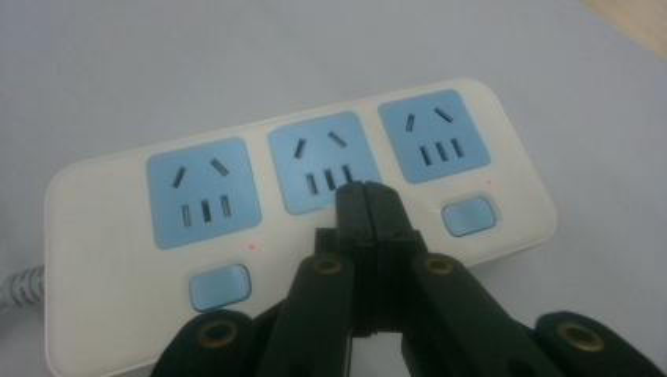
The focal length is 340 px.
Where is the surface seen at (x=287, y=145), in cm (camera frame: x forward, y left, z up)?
(12.1, 1.6, 1.5)

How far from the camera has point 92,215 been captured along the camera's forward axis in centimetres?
10.9

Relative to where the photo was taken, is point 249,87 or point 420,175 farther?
point 249,87

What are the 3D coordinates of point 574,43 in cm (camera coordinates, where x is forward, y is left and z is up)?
(18.6, -13.3, 8.0)

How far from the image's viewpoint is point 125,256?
105mm

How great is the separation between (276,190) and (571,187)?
0.134m

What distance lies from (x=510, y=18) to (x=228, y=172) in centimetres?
17.8

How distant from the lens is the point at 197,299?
0.102 metres

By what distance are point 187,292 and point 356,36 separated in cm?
14.6

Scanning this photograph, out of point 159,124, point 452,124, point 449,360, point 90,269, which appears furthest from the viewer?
point 159,124

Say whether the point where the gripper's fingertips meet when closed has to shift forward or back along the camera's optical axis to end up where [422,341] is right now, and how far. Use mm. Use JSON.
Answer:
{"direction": "back", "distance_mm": 46}

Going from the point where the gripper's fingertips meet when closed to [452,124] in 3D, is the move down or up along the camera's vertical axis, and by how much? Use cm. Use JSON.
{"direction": "up", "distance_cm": 3.0}

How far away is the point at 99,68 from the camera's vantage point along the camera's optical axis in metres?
0.163

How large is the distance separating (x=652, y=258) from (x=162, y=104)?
22.6cm

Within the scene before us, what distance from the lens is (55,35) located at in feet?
0.550

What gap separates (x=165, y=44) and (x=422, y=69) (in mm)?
129

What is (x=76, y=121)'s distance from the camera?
0.152m

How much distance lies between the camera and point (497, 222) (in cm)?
11.6

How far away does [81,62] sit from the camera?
0.163 metres

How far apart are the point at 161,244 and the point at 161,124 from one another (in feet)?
0.230

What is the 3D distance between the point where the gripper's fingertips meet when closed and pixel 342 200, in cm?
2.2

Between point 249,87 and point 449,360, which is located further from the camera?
point 249,87

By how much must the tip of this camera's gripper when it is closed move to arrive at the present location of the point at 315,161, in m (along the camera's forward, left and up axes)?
(0.007, 0.015, 0.016)

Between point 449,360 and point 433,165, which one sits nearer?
point 449,360

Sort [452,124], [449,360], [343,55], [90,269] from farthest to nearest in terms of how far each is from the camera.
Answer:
[343,55] > [452,124] > [90,269] > [449,360]

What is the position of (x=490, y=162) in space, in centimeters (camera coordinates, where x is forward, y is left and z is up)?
(12.4, -5.7, 0.9)

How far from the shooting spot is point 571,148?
0.532ft
